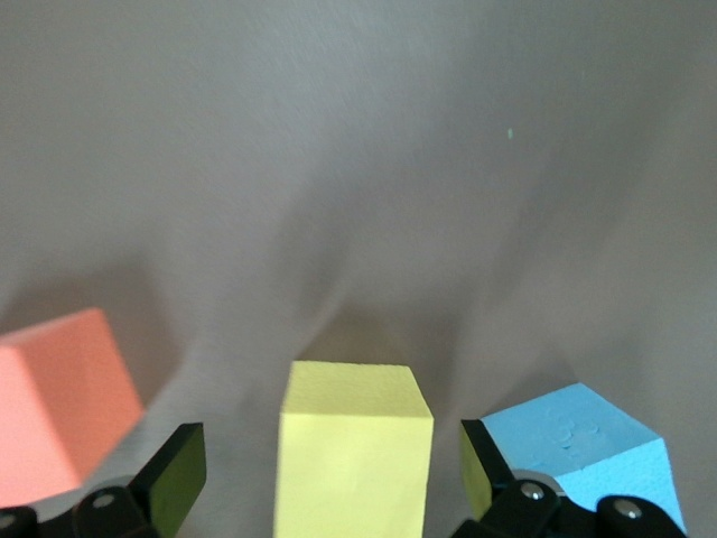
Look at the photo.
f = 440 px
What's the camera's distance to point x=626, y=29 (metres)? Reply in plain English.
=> The camera is separated from point x=626, y=29 by 0.208 meters.
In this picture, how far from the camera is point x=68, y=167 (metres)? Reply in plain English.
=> Relative to the camera, point x=68, y=167 sits at a depth of 0.201 meters.
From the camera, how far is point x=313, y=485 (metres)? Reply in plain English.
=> From where the picture was taken, point x=313, y=485 is about 0.158 meters away.
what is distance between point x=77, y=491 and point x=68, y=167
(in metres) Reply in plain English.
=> The 3D distance between point x=77, y=491 and point x=68, y=167 comes to 0.165 meters.
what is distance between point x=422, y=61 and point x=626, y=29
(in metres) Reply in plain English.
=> The distance separating point x=422, y=61 and point x=626, y=29 is roughly 0.101 meters.
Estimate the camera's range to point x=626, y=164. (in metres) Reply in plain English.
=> From the lens, point x=626, y=164 is about 0.218 meters away.
